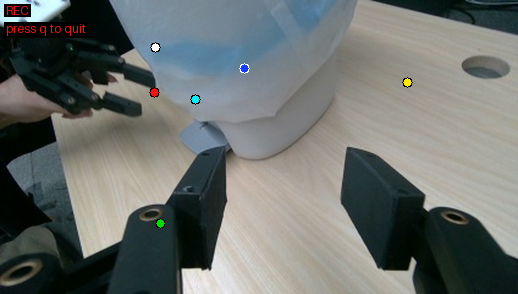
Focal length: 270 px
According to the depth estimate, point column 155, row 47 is 20.6 centimeters from the camera.
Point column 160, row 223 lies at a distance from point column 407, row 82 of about 37.3 centimeters.
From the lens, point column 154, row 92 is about 46.1 centimeters away.
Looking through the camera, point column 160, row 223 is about 6.3 centimeters away.
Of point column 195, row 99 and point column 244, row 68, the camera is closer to point column 244, row 68.
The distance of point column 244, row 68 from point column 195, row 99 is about 6.1 centimeters.
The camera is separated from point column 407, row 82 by 34.7 centimeters.
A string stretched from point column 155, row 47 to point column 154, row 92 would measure 27.4 centimeters.
